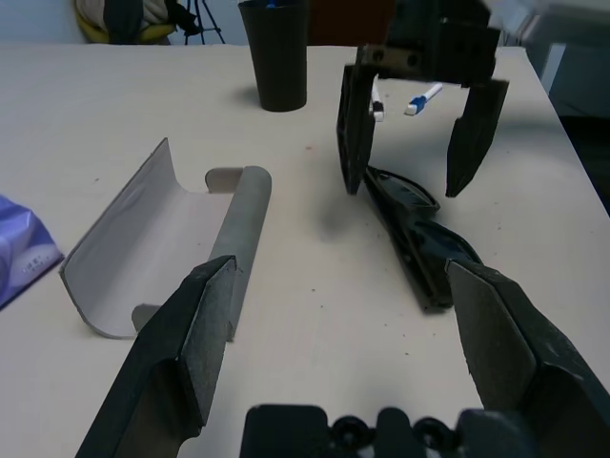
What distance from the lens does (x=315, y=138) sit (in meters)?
0.389

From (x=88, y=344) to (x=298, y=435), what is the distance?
0.197 metres

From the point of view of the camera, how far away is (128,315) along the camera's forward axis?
221 mm

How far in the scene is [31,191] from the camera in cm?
34.6

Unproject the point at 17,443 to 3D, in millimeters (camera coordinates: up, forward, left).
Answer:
(-97, 168, 131)

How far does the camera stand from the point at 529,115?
0.396 m

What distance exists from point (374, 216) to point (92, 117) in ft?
1.342

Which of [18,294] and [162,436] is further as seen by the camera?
[18,294]

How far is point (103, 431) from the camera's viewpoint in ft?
0.206

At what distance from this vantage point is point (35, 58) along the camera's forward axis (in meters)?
0.779

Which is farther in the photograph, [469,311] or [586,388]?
[469,311]

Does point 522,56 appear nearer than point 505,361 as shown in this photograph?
No

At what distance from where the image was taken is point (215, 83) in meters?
0.559

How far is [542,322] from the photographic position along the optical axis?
0.081m

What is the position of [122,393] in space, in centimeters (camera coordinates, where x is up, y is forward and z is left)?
(-3.0, 6.9, 3.4)

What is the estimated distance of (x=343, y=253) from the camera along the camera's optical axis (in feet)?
0.820

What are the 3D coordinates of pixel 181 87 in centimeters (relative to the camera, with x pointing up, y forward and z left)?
(21.3, 55.8, 18.6)

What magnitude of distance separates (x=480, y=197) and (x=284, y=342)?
19.0 cm

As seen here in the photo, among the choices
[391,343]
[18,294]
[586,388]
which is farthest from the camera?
[18,294]

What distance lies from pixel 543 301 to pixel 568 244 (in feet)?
0.194

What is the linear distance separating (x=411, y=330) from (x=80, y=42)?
187.3 cm

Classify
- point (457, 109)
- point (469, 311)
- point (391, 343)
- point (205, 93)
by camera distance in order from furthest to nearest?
point (205, 93) → point (457, 109) → point (391, 343) → point (469, 311)

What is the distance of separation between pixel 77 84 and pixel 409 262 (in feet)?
2.074
